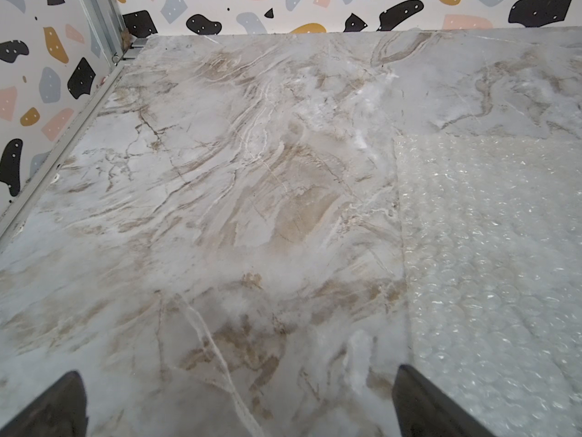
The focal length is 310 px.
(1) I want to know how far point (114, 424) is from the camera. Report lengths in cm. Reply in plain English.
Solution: The z-distance from the camera to point (114, 424) is 14.4 cm.
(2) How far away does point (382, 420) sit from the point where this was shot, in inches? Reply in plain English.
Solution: The distance between the lens and point (382, 420) is 6.1 in.
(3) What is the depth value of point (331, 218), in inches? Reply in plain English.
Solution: Point (331, 218) is at a depth of 8.6 in.
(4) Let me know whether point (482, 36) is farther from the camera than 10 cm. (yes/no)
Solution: Yes.
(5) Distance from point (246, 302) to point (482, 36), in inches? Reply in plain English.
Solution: The Euclidean distance from point (482, 36) to point (246, 302) measures 14.4 in.
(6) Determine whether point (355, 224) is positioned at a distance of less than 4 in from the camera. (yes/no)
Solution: No.
